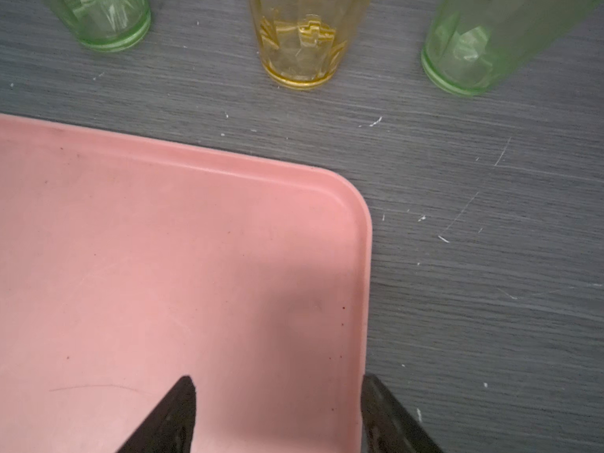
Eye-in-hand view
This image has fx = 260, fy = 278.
claw tip to the salmon-pink tray at (121,263) distance: 4.6 in
sideways move to the short green faceted tumbler at (487,34): right by 4.9 in
the short green faceted tumbler at (487,34) up/down offset (gripper frame): up by 4.6 in
